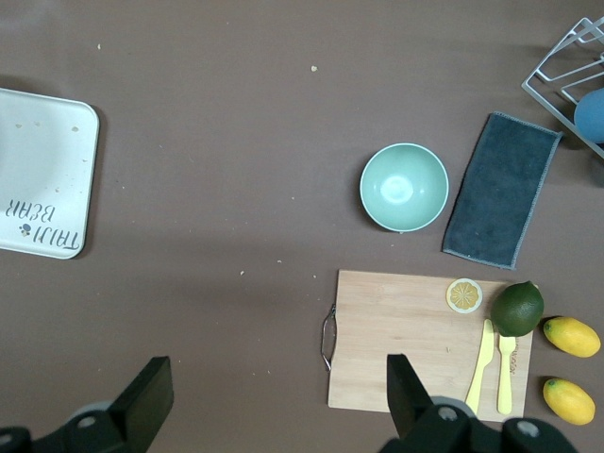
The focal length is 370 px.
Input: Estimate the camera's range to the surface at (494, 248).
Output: about 594 mm
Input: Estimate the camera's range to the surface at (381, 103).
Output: about 589 mm
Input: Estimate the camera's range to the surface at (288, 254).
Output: about 612 mm
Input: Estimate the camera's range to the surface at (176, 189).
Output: about 610 mm
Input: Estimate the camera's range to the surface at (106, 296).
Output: about 626 mm
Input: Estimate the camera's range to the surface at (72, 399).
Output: about 641 mm
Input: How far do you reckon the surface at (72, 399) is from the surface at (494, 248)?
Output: about 773 mm
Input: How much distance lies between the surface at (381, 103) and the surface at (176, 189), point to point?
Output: about 367 mm
